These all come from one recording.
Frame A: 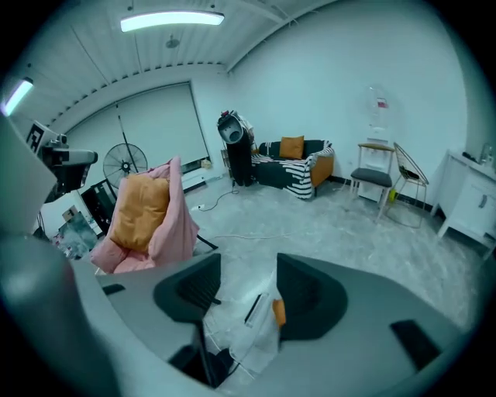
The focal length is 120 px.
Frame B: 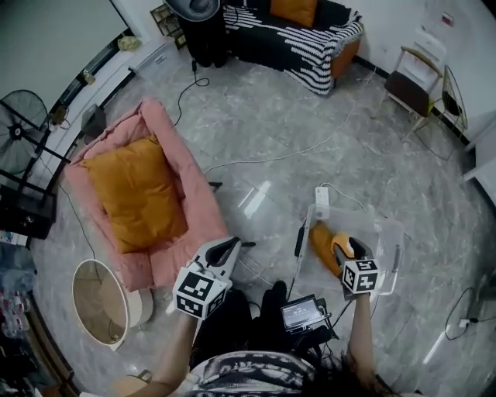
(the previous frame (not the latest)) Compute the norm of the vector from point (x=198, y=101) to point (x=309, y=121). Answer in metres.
Estimated: 2.35 meters.
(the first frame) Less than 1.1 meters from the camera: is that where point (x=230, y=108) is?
no
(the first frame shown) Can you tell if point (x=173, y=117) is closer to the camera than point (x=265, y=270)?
no
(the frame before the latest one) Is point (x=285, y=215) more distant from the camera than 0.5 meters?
yes
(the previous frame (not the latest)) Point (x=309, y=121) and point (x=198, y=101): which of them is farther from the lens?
Farther: point (x=198, y=101)
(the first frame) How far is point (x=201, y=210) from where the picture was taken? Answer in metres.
Roughly 1.70 meters from the viewpoint.
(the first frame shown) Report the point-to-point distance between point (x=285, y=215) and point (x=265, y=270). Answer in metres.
Roughly 0.64 meters in a straight line.
